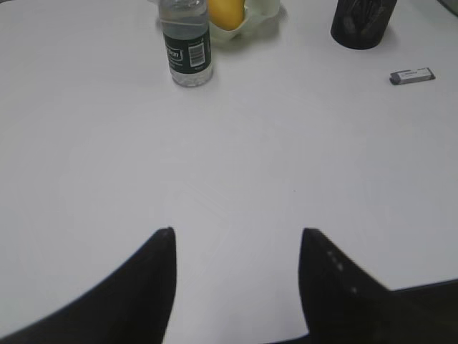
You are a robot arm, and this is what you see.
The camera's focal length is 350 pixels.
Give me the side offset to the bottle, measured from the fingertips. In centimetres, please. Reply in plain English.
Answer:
Something like 5.7 centimetres left.
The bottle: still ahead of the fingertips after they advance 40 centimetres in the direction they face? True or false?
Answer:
false
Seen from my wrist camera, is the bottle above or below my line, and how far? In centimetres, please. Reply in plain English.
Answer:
The bottle is 8.4 centimetres up.
